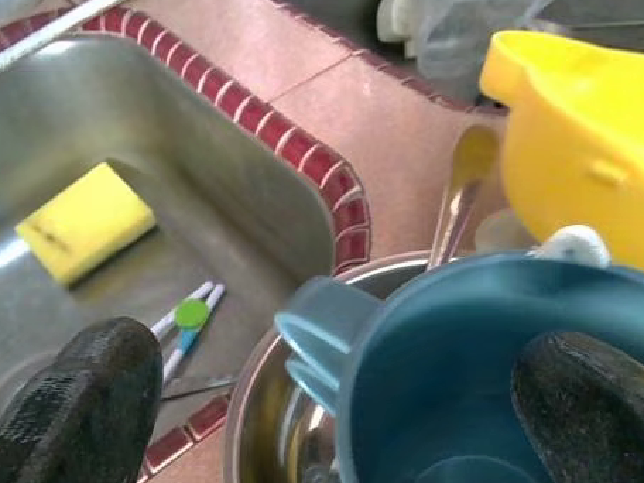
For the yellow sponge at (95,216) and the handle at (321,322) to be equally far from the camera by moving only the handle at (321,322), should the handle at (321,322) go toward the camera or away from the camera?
away from the camera
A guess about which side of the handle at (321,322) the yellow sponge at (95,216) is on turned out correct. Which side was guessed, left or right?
left
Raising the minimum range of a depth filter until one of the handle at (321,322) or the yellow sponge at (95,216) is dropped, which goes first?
the handle
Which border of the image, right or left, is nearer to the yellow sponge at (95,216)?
left
